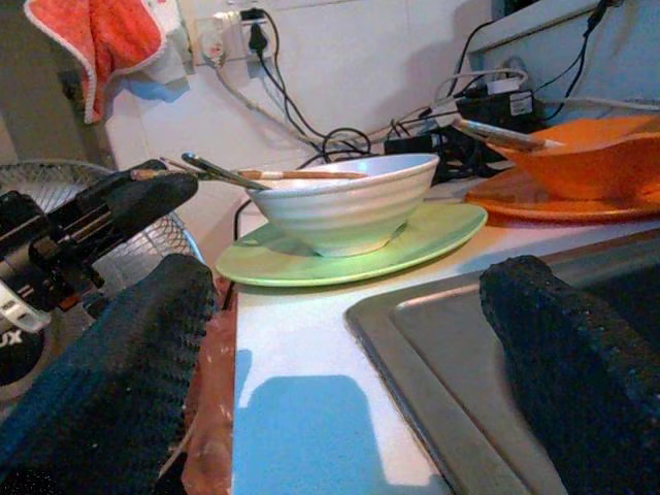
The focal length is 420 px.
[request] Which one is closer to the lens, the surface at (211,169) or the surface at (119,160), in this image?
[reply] the surface at (211,169)
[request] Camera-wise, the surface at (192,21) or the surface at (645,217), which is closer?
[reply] the surface at (645,217)
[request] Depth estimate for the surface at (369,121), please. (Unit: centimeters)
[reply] 87.4 centimeters
